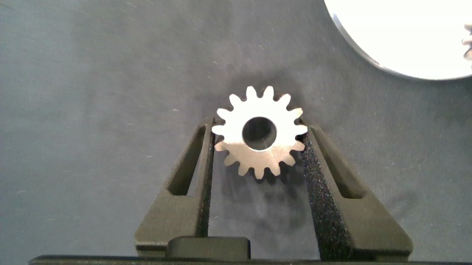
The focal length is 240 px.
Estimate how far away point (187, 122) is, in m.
0.144
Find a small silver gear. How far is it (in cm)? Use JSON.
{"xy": [258, 110], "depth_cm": 10.9}
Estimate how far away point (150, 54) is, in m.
0.139
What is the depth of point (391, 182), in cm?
15.0
